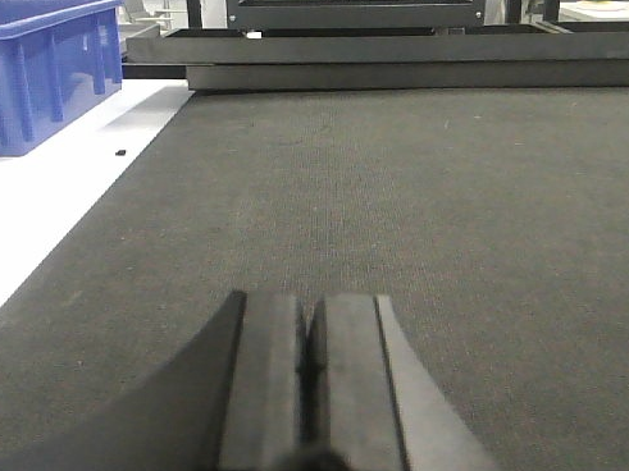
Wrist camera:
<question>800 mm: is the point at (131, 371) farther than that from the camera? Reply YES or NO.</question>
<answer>NO</answer>
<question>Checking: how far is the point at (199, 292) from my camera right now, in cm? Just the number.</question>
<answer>43.0</answer>
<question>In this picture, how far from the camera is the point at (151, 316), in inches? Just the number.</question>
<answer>15.9</answer>
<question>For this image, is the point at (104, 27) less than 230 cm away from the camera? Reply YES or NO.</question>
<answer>YES</answer>
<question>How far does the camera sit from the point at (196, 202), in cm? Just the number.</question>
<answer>58.2</answer>
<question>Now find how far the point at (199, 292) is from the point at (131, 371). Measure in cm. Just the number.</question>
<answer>9.0</answer>
